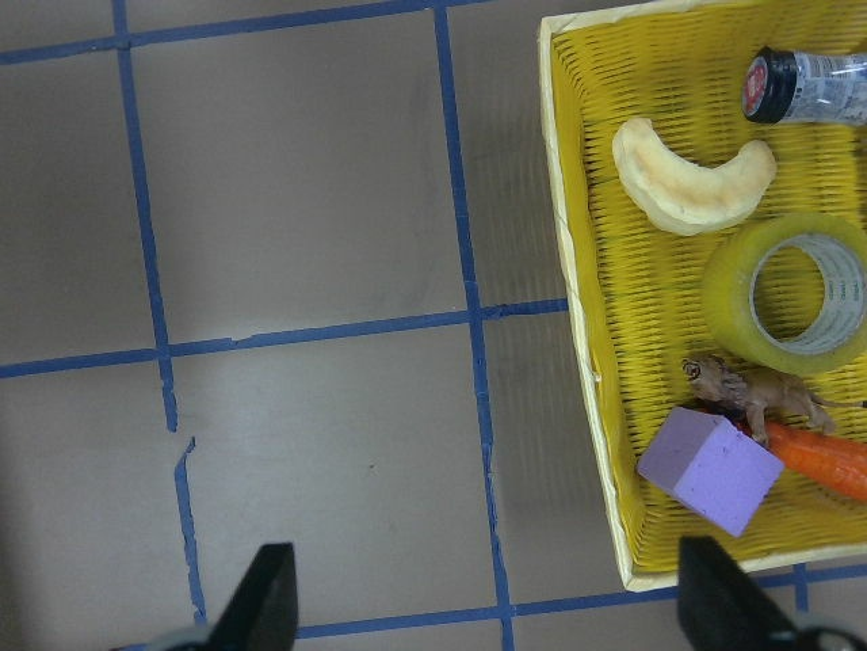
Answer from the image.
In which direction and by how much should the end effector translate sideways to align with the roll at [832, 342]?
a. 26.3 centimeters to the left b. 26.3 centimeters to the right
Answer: b.
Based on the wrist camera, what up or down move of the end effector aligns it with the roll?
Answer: 1.8 centimeters up
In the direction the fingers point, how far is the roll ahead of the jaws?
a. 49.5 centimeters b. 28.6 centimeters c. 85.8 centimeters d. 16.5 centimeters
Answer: b.
